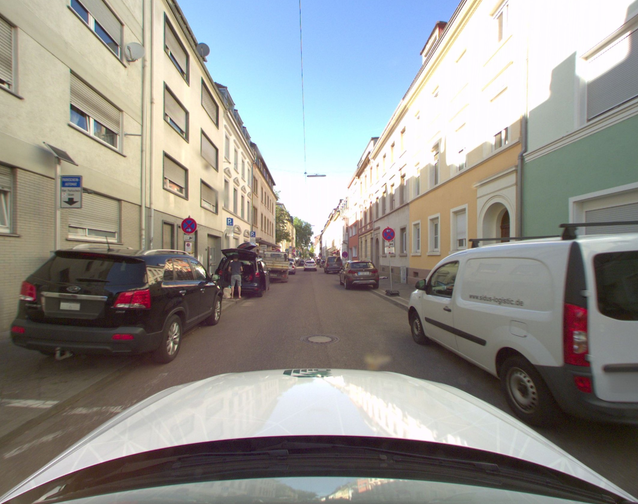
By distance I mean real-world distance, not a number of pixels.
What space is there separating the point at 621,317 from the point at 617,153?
563 centimetres

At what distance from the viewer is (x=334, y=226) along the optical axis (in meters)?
68.7

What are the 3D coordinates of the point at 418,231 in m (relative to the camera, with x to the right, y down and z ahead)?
(5.58, -1.11, 16.86)

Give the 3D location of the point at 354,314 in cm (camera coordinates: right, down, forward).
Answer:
(98, 175, 832)

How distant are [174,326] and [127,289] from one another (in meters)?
1.13

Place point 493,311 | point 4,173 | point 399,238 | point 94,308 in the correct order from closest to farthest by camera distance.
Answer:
1. point 493,311
2. point 94,308
3. point 4,173
4. point 399,238

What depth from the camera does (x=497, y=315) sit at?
3255 millimetres

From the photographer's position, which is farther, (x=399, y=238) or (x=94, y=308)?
(x=399, y=238)

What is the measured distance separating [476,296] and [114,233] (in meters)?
9.99

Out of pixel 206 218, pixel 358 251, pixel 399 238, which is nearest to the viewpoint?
pixel 206 218

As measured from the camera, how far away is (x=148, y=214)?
1035 centimetres

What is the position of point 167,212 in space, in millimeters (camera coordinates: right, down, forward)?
(-6302, -1623, 11792)

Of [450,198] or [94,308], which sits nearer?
[94,308]

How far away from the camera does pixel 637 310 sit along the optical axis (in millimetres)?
2444

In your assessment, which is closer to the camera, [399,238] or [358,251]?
[399,238]

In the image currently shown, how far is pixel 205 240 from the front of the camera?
53.4 feet

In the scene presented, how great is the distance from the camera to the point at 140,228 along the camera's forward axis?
997cm

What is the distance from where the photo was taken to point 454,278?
13.8 feet

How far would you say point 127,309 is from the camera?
11.8 ft

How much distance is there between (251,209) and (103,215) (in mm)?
21428

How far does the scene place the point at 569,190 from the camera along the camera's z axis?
7.17 metres

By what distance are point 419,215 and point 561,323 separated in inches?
567

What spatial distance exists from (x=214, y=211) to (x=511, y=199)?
1562 centimetres
